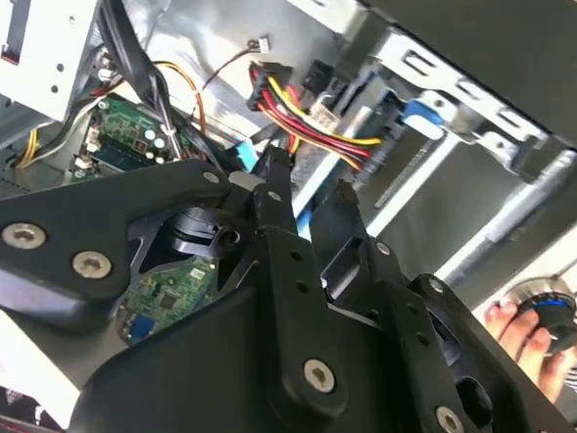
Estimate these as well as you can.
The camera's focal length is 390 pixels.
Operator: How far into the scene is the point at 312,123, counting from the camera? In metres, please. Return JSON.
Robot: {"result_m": 0.17}
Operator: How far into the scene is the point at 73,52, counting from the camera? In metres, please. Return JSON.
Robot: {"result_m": 0.15}
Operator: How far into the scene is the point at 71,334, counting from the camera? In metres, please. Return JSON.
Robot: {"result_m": 0.06}
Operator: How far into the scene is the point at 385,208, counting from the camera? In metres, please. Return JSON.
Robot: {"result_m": 0.20}
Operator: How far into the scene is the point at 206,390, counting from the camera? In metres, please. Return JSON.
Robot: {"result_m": 0.06}
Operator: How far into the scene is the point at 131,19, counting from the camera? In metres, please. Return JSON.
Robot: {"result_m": 0.23}
